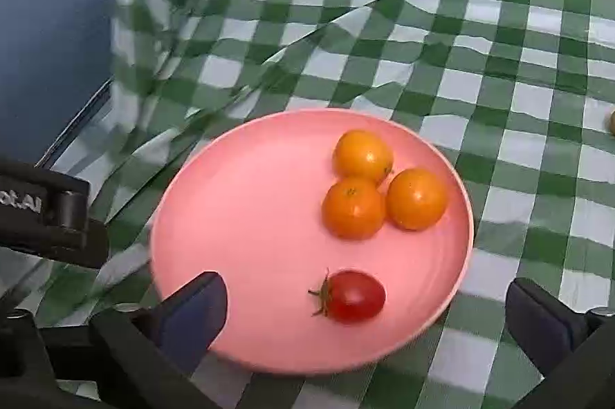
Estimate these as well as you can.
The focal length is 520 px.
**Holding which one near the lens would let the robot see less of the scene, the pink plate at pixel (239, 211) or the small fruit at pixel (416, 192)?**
The pink plate.

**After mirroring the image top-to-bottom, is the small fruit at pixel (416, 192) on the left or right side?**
Right.

